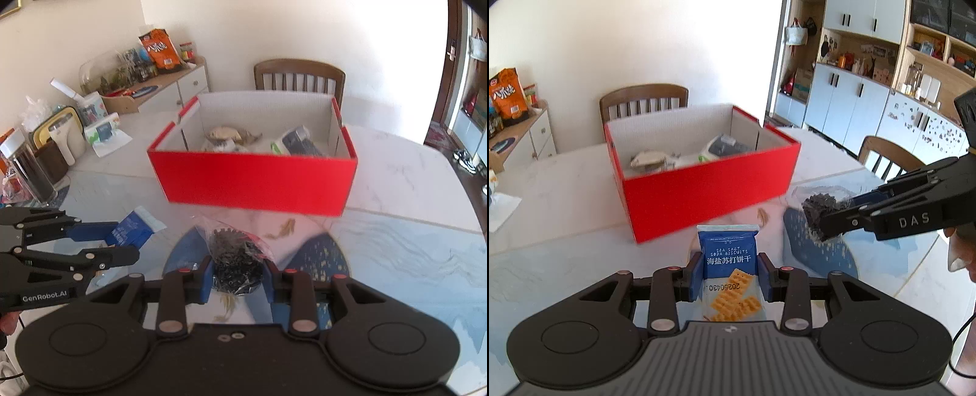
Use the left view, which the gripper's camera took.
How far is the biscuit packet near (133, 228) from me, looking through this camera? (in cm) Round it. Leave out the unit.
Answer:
19
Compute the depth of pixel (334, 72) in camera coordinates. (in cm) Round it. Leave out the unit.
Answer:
85
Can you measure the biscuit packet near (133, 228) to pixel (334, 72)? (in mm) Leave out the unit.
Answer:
1071
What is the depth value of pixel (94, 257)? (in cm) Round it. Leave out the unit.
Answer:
14
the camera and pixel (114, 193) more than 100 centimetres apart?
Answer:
no
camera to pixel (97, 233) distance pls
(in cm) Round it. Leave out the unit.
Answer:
19
